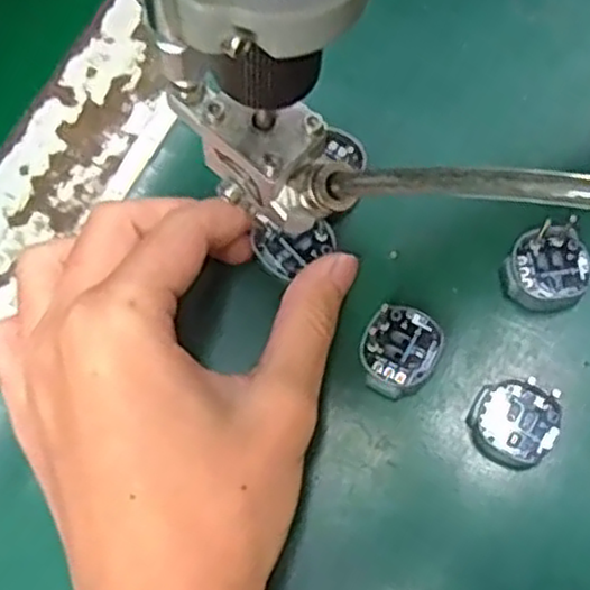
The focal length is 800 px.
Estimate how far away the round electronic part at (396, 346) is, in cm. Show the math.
Edge pixels: (397, 304), (397, 399)
True size: about 3.1 cm
Apparent size = 399 - 304 = 95 px
Distance = focal length * true size / apparent size = 800 * 3.1 / 95 = 26.1 cm
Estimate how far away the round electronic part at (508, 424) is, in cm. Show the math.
Edge pixels: (465, 421), (562, 421)
True size: about 3.1 cm
Apparent size = 562 - 465 = 97 px
Distance = focal length * true size / apparent size = 800 * 3.1 / 97 = 25.6 cm
